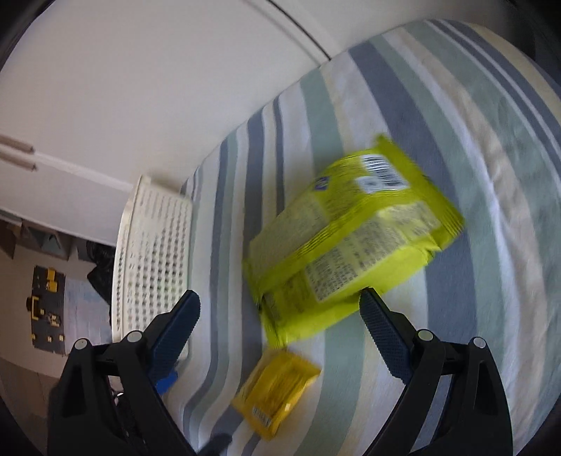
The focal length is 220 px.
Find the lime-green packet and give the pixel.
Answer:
(350, 253)

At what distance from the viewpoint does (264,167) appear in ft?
0.744

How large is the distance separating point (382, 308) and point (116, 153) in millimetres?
433

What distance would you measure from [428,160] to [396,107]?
0.186 feet

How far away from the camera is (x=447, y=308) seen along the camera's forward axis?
8.7 cm

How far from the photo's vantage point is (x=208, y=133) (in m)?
0.298

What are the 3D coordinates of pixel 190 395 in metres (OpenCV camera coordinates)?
(-0.109, 0.201, 0.190)

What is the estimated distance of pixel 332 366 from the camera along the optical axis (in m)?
0.125

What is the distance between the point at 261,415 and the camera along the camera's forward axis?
122 millimetres

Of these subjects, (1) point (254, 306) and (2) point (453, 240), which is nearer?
(2) point (453, 240)

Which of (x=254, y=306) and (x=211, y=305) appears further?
(x=211, y=305)

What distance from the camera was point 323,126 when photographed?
182 millimetres

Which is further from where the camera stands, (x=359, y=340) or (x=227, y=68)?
(x=227, y=68)

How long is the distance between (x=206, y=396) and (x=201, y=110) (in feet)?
1.199

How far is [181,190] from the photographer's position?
403 mm

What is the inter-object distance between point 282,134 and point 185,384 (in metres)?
0.332

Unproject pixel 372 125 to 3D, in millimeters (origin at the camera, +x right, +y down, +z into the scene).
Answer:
(74, -83, 147)

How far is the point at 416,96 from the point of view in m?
0.121
